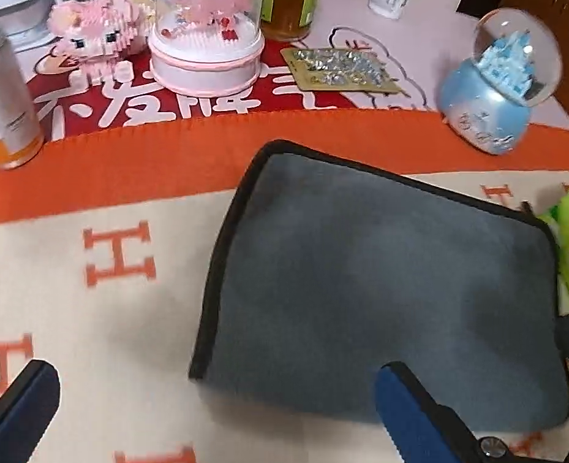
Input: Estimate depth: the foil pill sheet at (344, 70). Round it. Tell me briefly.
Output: 37 cm, roughly.
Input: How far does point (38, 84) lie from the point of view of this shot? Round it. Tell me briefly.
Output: Looks like 30 cm.
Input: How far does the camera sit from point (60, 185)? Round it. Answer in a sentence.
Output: The camera is 24 cm from point (60, 185).
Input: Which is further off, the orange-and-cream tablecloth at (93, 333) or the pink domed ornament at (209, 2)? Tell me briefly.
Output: The pink domed ornament.
